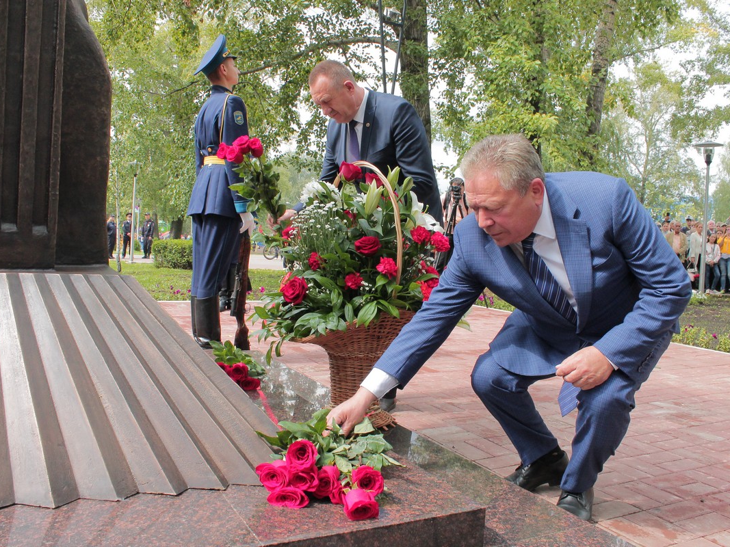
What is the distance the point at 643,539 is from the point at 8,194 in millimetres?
2715

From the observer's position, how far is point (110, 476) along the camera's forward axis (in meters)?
1.85

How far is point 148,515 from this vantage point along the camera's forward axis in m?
1.73

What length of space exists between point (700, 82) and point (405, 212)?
94.1ft

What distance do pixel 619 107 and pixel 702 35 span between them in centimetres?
1975

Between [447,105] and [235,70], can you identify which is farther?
[447,105]

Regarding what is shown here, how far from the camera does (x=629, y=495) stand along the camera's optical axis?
3.03 metres

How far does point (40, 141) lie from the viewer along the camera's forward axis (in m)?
2.75

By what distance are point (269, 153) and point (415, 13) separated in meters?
4.27

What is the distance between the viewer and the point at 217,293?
181 inches

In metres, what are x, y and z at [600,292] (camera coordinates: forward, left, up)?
(2.57, -0.86, -0.07)

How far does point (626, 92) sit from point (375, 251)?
1377 centimetres

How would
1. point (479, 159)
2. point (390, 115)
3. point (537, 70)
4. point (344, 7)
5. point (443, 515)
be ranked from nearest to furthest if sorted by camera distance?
point (443, 515), point (479, 159), point (390, 115), point (537, 70), point (344, 7)

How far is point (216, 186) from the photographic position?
14.7 feet

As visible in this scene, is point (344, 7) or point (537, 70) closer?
point (537, 70)

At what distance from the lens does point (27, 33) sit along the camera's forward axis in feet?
8.77

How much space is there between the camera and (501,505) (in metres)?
2.37

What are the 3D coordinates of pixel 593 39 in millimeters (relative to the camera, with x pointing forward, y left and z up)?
(16086, -5225, 5359)

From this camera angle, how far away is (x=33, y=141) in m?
2.71

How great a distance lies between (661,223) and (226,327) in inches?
666

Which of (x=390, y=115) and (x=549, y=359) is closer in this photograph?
(x=549, y=359)

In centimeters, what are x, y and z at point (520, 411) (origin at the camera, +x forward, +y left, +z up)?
(282, -62, -55)

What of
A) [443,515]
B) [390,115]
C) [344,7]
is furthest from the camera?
[344,7]
